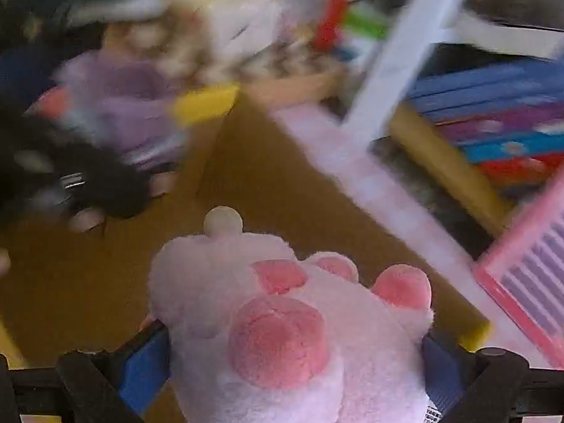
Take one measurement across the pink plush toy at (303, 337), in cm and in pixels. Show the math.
Real size ≈ 6.5 cm
Edges: (167, 326), (420, 347)
Apparent size = √((420 − 167)² + (347 − 326)²) = 254 px
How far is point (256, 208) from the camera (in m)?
0.354
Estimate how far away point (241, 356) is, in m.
0.094
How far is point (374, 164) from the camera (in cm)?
55.0
